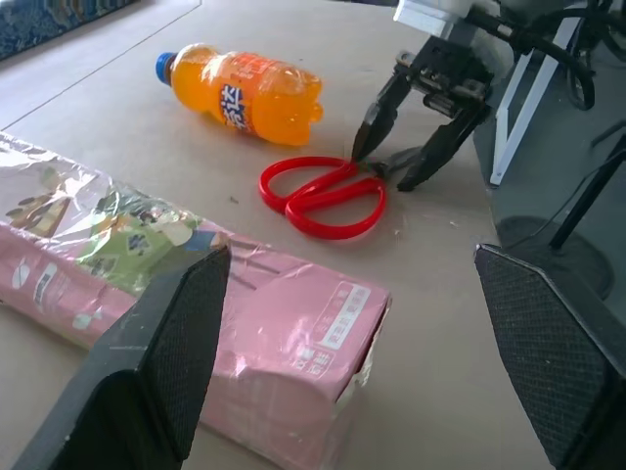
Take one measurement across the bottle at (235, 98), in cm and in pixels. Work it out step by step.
Actual span ≈ 5.8 cm
Endpoints: (226, 125), (252, 54)
Span in the image = √((252 − 226)² + (125 − 54)²) = 76 px
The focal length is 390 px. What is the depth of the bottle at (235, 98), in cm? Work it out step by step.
Distance from the camera = focal length × actual span ÷ span in the image = 390 × 5.8 ÷ 76 = 29.8 cm
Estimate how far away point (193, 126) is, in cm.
32.8
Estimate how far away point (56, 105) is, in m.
0.35
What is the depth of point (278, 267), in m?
0.15
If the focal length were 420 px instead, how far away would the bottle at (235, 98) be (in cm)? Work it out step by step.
Distance from the camera = focal length × actual span ÷ span in the image = 420 × 5.8 ÷ 76 = 32.1 cm
